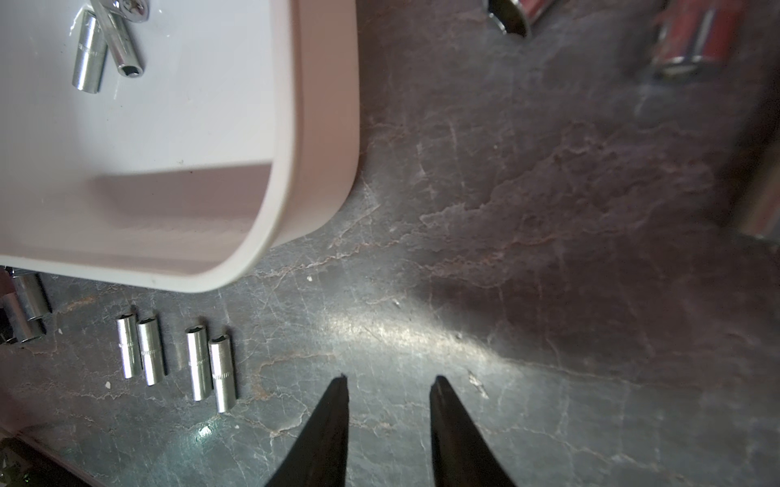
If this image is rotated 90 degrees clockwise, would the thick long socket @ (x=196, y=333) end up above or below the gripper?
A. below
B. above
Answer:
B. above
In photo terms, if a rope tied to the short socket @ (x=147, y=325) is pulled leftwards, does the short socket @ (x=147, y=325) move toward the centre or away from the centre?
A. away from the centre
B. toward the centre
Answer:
A. away from the centre
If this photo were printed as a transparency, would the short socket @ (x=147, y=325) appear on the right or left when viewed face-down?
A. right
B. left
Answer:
A. right
